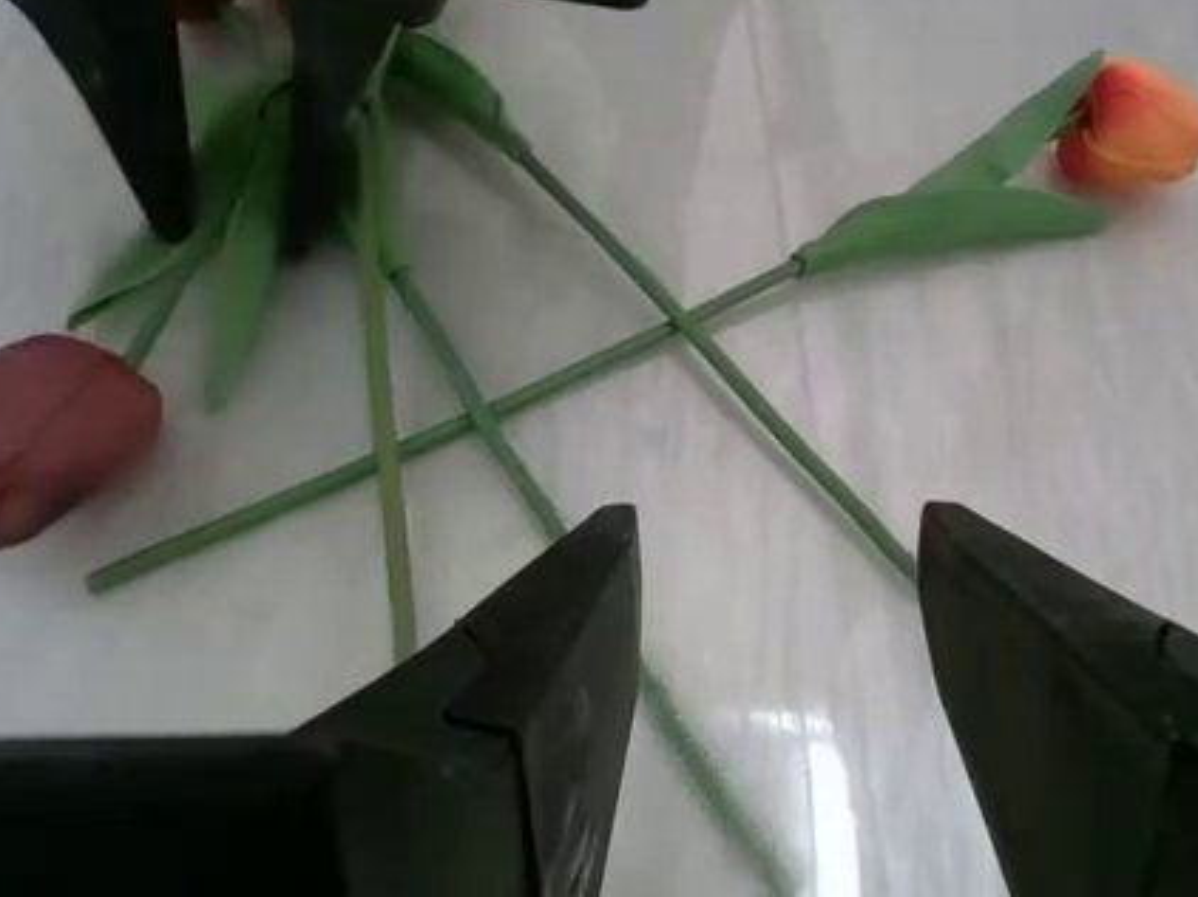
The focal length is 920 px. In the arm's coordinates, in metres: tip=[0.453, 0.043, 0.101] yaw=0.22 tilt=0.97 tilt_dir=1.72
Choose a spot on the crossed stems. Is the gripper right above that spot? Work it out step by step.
Crossed stems: at (597, 361)
Going straight down, the gripper lands at: (701, 754)
Offset right in the picture ≈ -0.027 m
Offset up in the picture ≈ 0.096 m
Picture right, in the arm's axes = (cos(yaw), sin(yaw)) = (cos(0.22), sin(0.22)) = (0.976, 0.218)
Picture up, in the arm's axes = (-sin(yaw), cos(yaw)) = (-0.218, 0.976)
Move = offset right × picture right + offset up × picture up = -0.027 × (0.976, 0.218) + 0.096 × (-0.218, 0.976) = (-0.047, 0.088) m
New position = tip + move = (0.453, 0.043) + (-0.047, 0.088) = (0.406, 0.131) m
Length of the move = √((-0.047)² + 0.088²) = 0.100 m
Lined up (within 0.02 m)? 0.100 ≥ 0.02, so no
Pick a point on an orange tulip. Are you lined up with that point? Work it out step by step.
Orange tulip: at (1131, 129)
Going straight down, the gripper lands at: (701, 754)
Offset right in the picture ≈ 0.125 m
Offset up in the picture ≈ 0.170 m
Picture right, in the arm's axes = (cos(yaw), sin(yaw)) = (cos(0.22), sin(0.22)) = (0.976, 0.218)
Picture up, in the arm's axes = (-sin(yaw), cos(yaw)) = (-0.218, 0.976)
Move = offset right × picture right + offset up × picture up = 0.125 × (0.976, 0.218) + 0.170 × (-0.218, 0.976) = (0.085, 0.193) m
New position = tip + move = (0.453, 0.043) + (0.085, 0.193) = (0.538, 0.236) m
Length of the move = √(0.085² + 0.193²) = 0.211 m
Lined up (within 0.02 m)? 0.211 ≥ 0.02, so no
